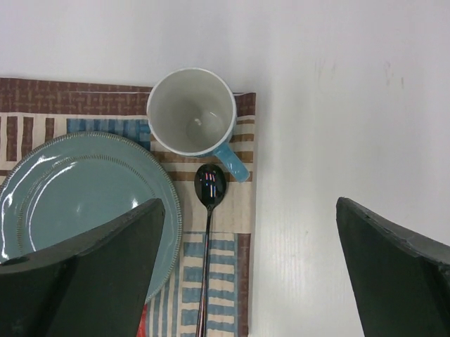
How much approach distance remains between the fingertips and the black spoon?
12.9 cm
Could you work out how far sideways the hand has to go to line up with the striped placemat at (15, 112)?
29.0 cm left
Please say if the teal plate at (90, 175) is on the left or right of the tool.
Left
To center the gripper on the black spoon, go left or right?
Left
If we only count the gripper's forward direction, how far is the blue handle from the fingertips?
11.6 cm
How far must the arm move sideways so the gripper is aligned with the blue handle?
2.6 cm left
